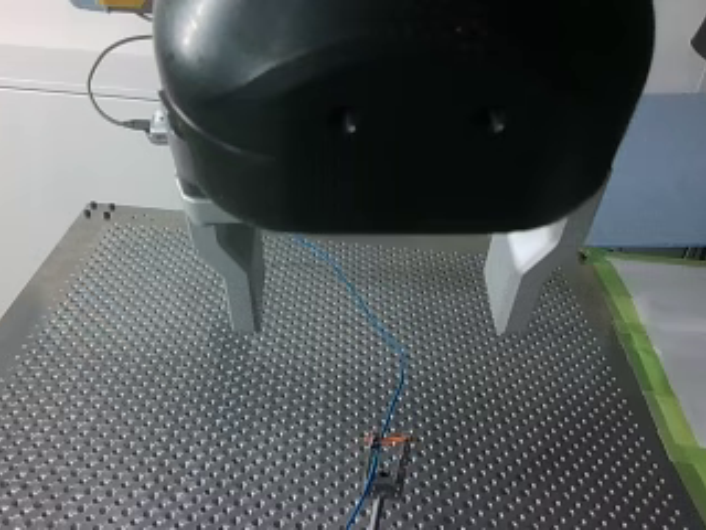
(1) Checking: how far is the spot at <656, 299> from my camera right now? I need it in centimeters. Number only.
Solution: 102
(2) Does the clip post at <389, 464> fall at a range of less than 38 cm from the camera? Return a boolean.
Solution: False
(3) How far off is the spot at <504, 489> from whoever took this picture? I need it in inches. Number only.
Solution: 27
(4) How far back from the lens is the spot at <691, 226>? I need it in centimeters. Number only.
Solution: 116
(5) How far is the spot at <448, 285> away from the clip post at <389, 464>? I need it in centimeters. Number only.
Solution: 51
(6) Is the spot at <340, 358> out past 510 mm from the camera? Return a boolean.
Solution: True
